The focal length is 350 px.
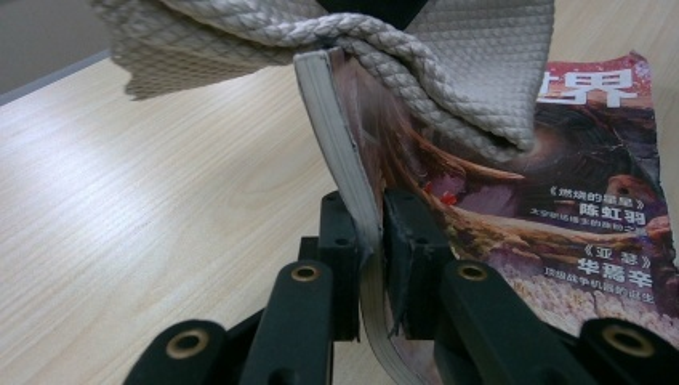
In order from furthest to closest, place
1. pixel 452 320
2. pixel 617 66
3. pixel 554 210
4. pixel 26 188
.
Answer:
pixel 26 188
pixel 617 66
pixel 554 210
pixel 452 320

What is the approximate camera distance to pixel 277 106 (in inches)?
11.32

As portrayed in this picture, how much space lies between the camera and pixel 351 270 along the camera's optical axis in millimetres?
76

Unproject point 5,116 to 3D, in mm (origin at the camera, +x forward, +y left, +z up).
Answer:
(343, 331, 76)

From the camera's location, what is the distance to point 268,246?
0.189m

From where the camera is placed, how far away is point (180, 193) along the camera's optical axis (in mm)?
230

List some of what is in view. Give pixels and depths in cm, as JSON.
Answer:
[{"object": "magazine", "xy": [553, 233], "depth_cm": 16.3}]

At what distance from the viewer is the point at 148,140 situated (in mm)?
280

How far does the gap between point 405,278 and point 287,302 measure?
0.095 ft

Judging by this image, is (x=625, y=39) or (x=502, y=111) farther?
(x=625, y=39)

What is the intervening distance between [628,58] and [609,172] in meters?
0.076

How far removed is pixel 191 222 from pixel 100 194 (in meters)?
0.084

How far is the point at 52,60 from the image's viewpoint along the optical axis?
52.21 inches

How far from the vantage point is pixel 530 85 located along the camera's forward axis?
4.13 inches

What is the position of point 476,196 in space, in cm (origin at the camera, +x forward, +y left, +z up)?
(18.5, -7.3, -0.2)

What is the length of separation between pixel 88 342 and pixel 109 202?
10.0 centimetres

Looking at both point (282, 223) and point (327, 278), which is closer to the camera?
point (327, 278)

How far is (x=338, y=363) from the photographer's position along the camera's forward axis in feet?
0.470
